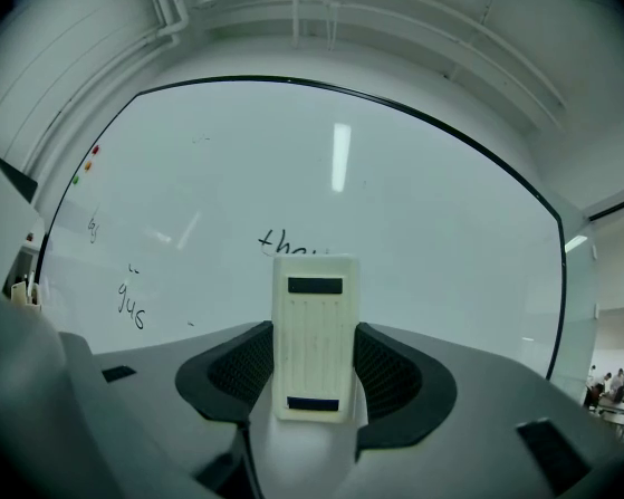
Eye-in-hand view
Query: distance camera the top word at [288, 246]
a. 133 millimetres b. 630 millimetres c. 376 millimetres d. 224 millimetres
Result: a. 133 millimetres
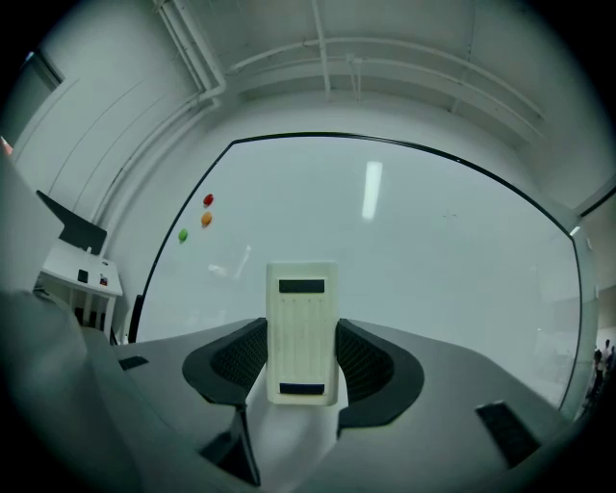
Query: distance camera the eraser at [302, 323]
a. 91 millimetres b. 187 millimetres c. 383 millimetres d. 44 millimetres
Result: a. 91 millimetres
